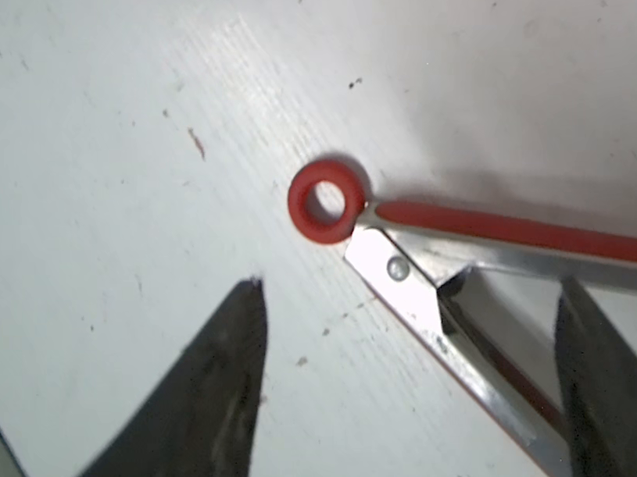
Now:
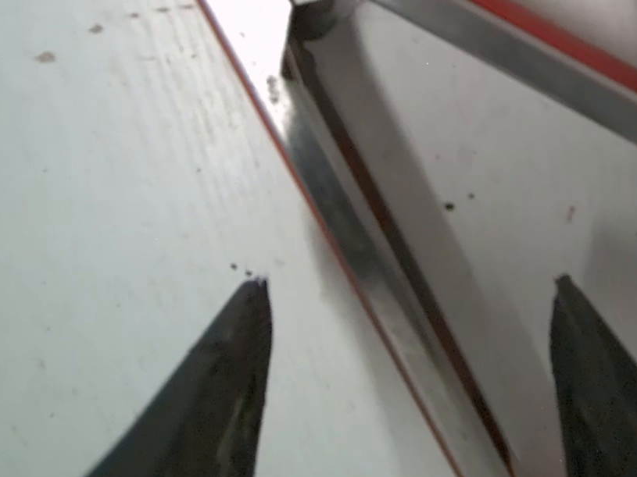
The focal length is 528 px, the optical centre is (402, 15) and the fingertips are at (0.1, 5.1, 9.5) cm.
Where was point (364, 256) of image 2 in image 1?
[539, 444]
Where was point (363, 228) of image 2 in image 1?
[529, 422]
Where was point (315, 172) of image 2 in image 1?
[484, 391]
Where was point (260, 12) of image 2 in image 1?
[419, 297]
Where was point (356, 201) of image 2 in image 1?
[517, 401]
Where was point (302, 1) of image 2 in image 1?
[440, 284]
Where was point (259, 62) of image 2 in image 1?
[428, 330]
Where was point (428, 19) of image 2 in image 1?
[517, 269]
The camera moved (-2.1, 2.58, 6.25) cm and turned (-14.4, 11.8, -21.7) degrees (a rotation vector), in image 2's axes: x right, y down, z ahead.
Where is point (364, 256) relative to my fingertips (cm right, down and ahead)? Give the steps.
Same point in image 1: (539, 444)
Lens distortion: small, but non-square pixels can throw off triangulation
Depth by eye ≈ 9.7 cm
Right of the camera ≈ -0.7 cm
Down from the camera ≈ 4.1 cm
Offset = (right, down, depth) - fingertips = (-0.7, 4.1, 9.7) - (0.1, 5.1, 9.5) = (-0.8, -1.0, 0.2) cm
Between the fingers? maybe
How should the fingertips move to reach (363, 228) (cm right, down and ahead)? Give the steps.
Same point in image 1: (529, 422)
Lens distortion: small, but non-square pixels can throw off triangulation
Depth by eye ≈ 9.6 cm
Right of the camera ≈ -0.7 cm
Down from the camera ≈ 3.6 cm
Offset = (right, down, depth) - fingertips = (-0.7, 3.6, 9.6) - (0.1, 5.1, 9.5) = (-0.8, -1.5, 0.1) cm
Between the fingers? maybe
